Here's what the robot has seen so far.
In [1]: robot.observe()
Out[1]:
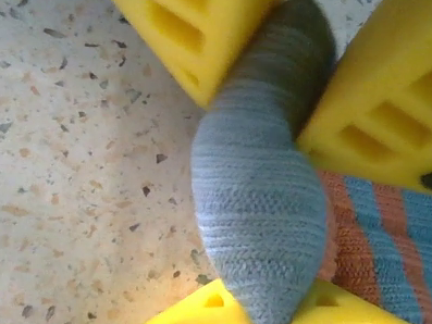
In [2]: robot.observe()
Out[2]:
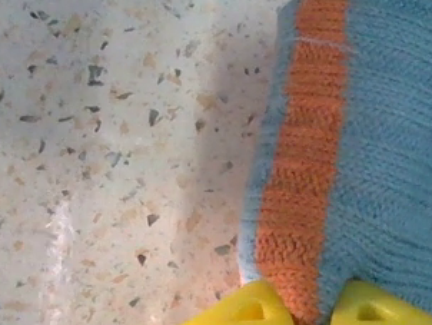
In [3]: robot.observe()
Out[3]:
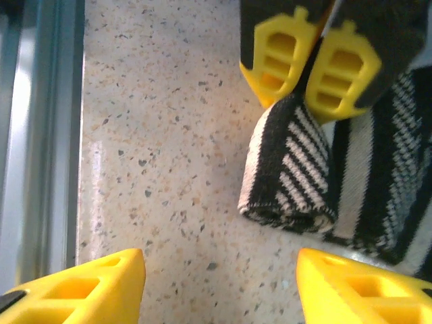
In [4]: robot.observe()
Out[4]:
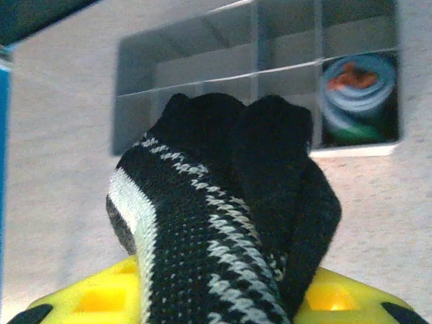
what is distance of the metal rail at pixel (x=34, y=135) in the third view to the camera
around 13.8 cm
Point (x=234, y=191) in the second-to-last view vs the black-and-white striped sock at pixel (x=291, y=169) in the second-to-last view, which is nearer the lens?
the black-and-white striped sock at pixel (x=291, y=169) in the second-to-last view
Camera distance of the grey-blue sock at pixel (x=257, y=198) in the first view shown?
around 7.4 cm
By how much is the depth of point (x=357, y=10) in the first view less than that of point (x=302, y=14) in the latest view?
18.0 cm
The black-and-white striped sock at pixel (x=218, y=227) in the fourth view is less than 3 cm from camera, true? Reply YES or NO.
NO
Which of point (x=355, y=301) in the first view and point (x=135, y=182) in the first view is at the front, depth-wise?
point (x=355, y=301) in the first view
